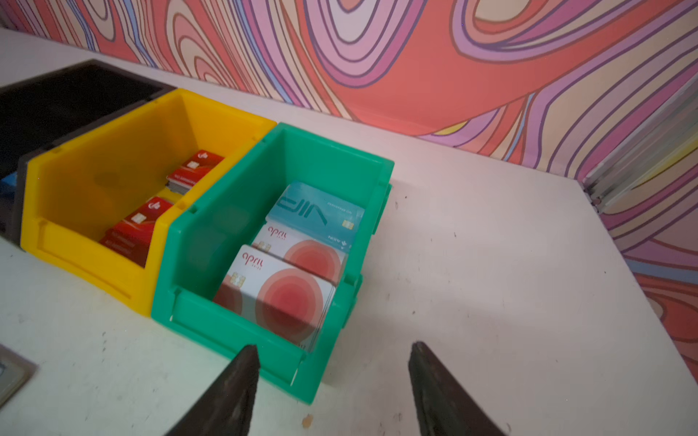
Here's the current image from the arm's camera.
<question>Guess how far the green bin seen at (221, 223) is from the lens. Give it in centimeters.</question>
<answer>18.6 cm</answer>
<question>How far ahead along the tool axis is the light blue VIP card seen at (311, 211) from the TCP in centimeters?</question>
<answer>16.2 cm</answer>
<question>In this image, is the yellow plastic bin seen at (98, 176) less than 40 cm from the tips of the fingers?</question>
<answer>yes</answer>
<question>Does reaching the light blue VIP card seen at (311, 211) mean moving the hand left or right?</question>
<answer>left</answer>
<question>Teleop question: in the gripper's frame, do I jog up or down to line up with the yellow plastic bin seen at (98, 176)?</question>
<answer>up</answer>
